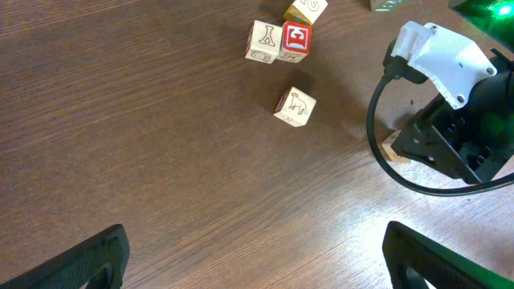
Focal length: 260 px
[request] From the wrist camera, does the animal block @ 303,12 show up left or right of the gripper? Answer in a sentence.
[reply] To bring the tool in line with the animal block @ 303,12, nudge it right.
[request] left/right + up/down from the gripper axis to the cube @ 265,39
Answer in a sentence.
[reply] To center the cube @ 265,39 on the tool axis, the gripper moves 1 cm to the right and 5 cm up.
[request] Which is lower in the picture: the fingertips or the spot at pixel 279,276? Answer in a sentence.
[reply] In the picture, the spot at pixel 279,276 appears lower than the fingertips.
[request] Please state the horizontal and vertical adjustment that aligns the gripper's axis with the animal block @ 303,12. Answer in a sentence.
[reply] To center the animal block @ 303,12 on the tool axis, the gripper moves 5 cm to the right and 8 cm up.
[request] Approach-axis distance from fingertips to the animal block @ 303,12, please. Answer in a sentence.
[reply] The forward distance from the fingertips along the approach axis to the animal block @ 303,12 is 24 cm.
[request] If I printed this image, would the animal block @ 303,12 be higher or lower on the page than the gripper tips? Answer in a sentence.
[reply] The animal block @ 303,12 is higher in the image.
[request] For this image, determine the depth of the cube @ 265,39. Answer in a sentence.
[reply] Looking through the camera, the cube @ 265,39 is about 26 cm away.
